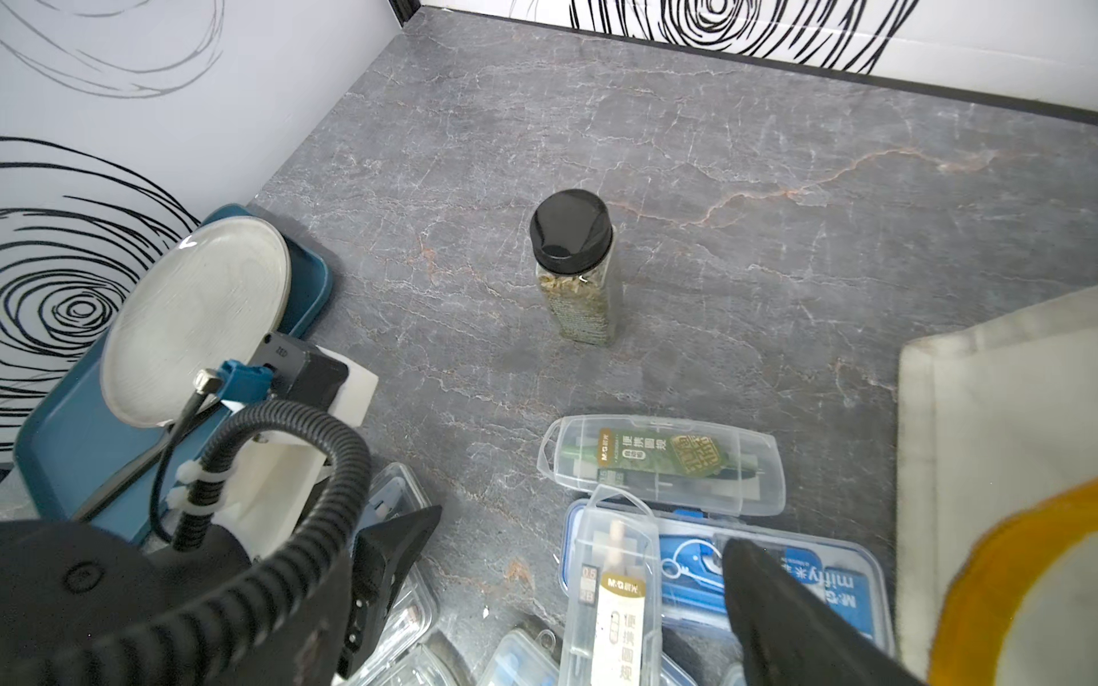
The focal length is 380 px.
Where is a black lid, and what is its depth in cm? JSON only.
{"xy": [569, 222], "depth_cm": 19.5}
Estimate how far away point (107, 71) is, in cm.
37.2
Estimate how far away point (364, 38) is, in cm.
53.6
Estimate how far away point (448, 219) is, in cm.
36.2
